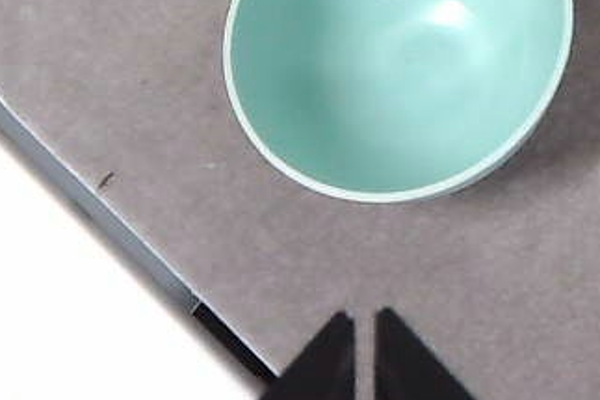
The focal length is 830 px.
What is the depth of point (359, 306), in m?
0.31
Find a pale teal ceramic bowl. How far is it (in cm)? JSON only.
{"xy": [402, 19], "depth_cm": 33.6}
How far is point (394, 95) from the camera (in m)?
0.33
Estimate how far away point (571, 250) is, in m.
0.30
